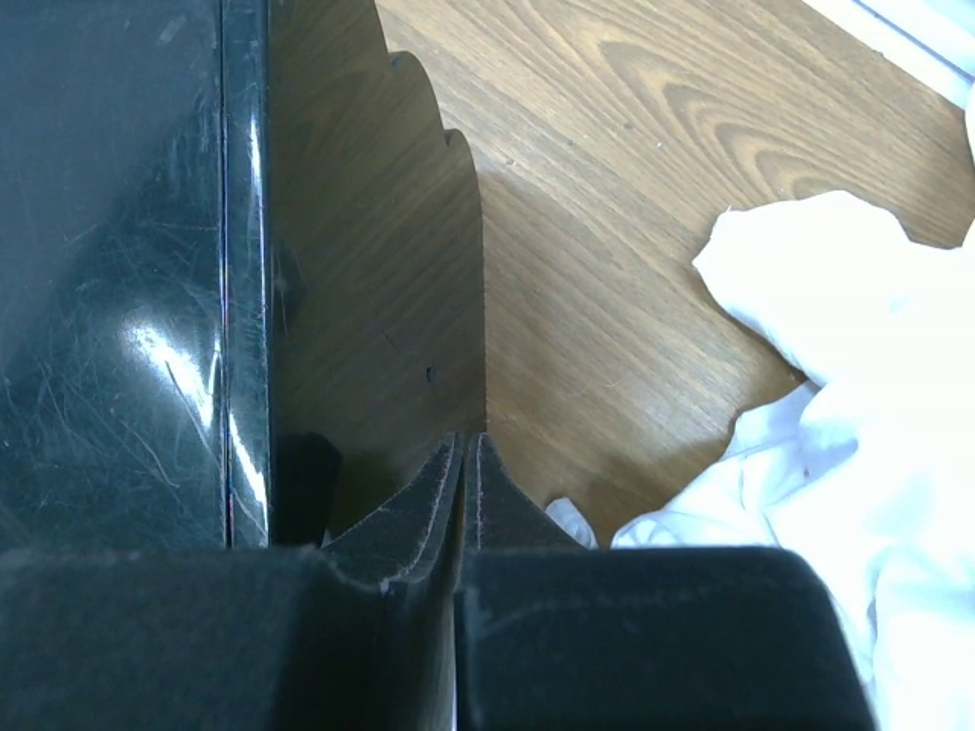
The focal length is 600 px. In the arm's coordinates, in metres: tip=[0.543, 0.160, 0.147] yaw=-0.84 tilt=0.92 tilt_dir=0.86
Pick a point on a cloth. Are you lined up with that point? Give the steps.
Cloth: at (847, 472)
Where the gripper would land if it went straight down: (526, 420)
Offset right in the image ~ 0.111 m
Offset up in the image ~ -0.014 m
Image right, in the arm's axes = (cos(yaw), sin(yaw)) = (cos(-0.84), sin(-0.84)) = (0.667, -0.745)
Image up, in the arm's axes = (-sin(yaw), cos(yaw)) = (0.745, 0.667)
Move = offset right * image right + offset up * image up = 0.111 * (0.667, -0.745) + (-0.014) * (0.745, 0.667) = (0.064, -0.092) m
Goal = tip + move = (0.543, 0.160) + (0.064, -0.092) = (0.607, 0.068) m
Length of the move = sqrt(0.064**2 + (-0.092)**2) = 0.112 m
Lined up (within 0.02 m)? 0.112 >= 0.02, so no
